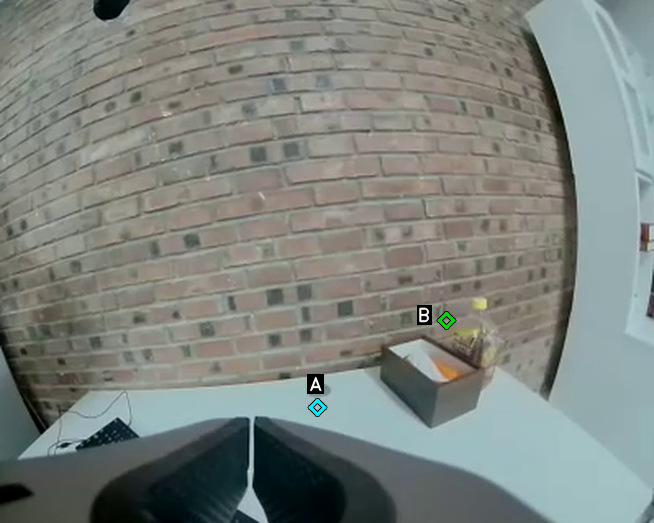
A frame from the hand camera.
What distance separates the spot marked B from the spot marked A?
47.1 cm
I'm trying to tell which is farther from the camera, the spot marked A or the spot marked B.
the spot marked B
